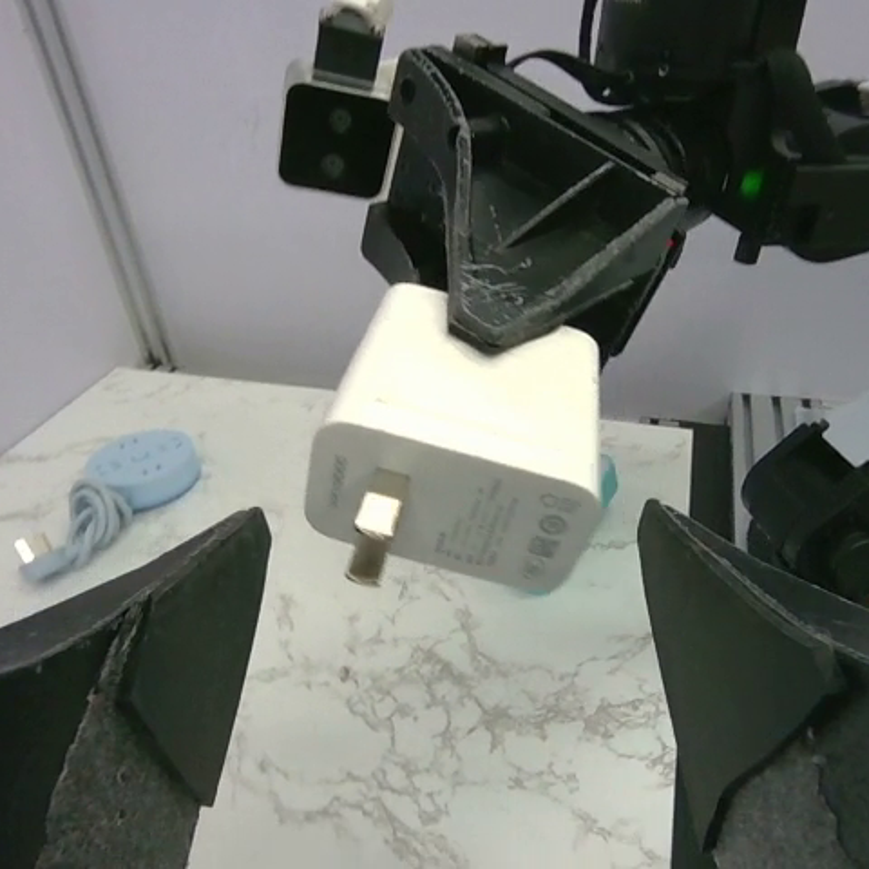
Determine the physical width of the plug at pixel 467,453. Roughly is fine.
5 centimeters
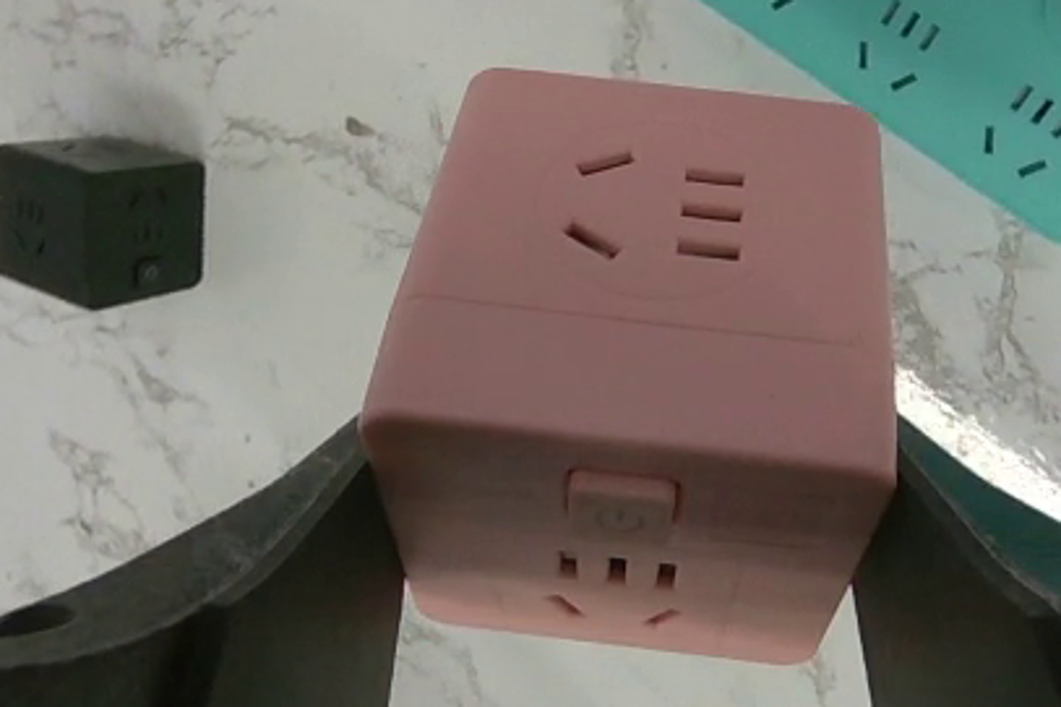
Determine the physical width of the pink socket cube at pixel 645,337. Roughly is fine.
6 centimeters
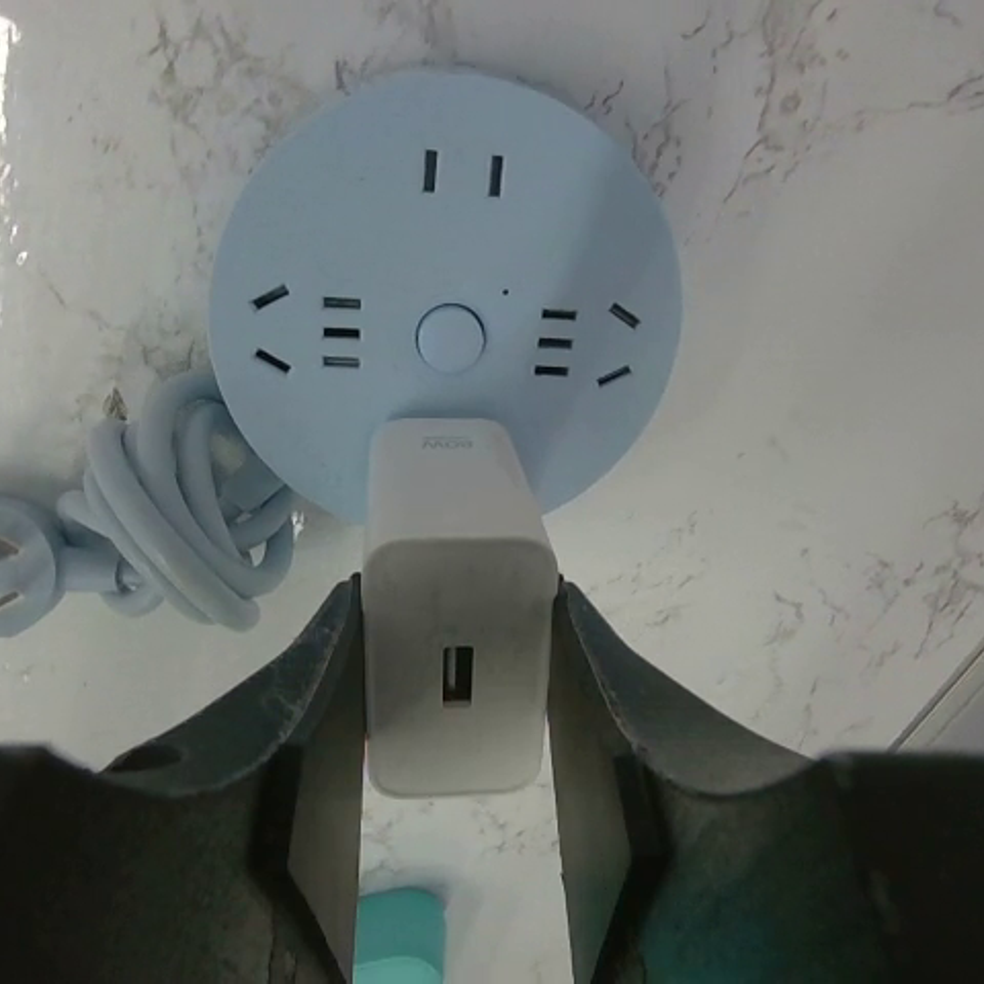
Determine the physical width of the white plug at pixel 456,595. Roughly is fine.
3 centimeters
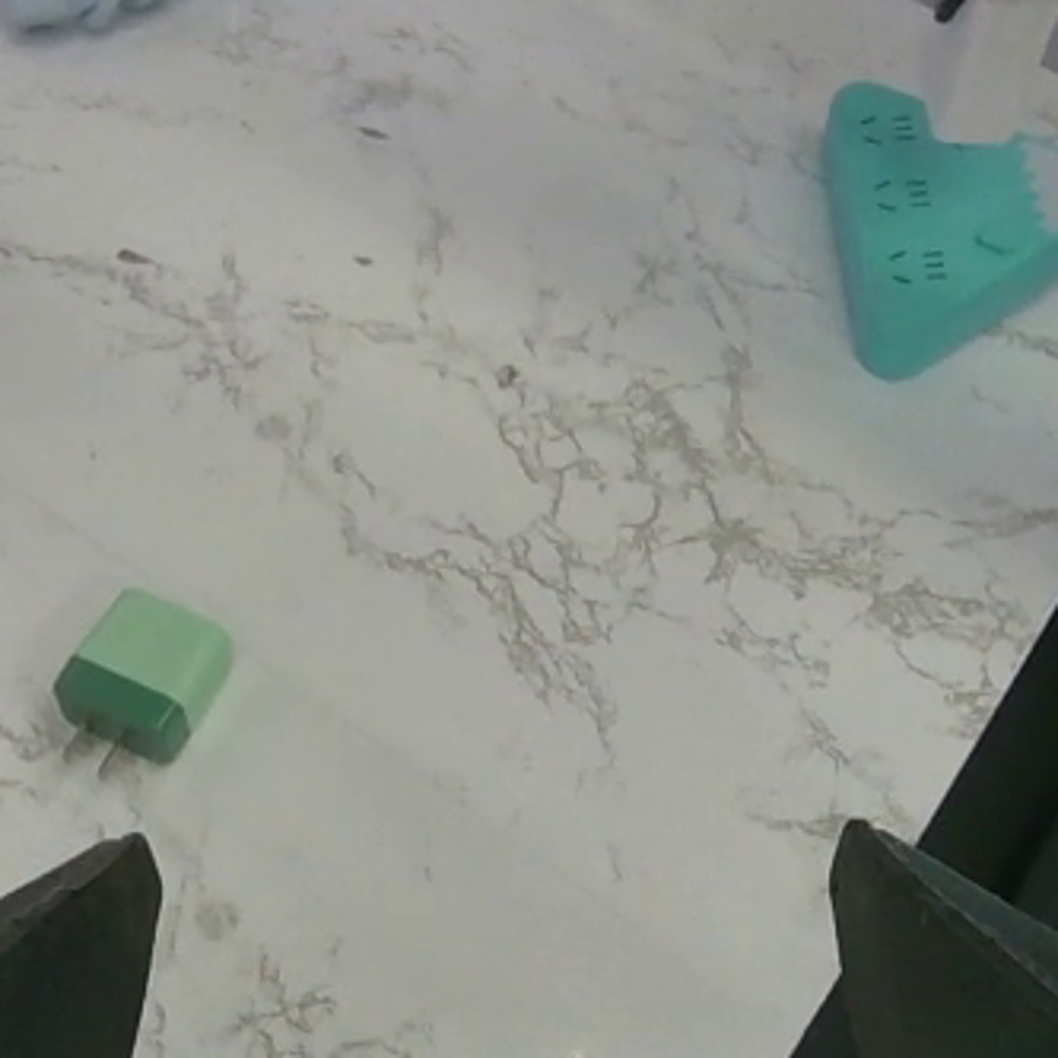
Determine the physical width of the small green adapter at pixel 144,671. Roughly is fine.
4 centimeters
